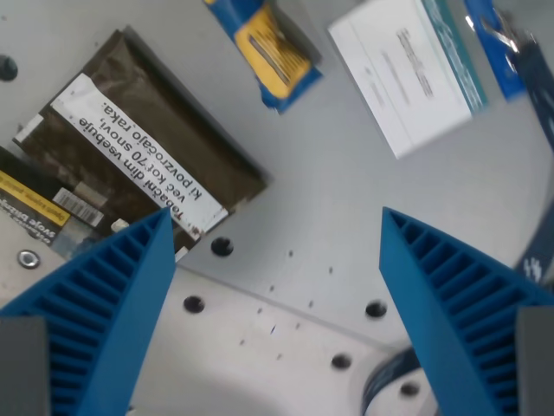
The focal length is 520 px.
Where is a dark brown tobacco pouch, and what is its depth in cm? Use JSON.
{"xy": [147, 165], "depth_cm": 38.5}
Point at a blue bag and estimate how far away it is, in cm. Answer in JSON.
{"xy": [268, 54], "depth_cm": 32.4}
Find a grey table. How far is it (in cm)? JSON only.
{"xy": [346, 217], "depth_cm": 40.5}
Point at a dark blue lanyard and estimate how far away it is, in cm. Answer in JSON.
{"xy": [511, 39], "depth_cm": 34.5}
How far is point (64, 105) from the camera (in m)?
0.37
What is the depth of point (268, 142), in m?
0.38
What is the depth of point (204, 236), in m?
0.41
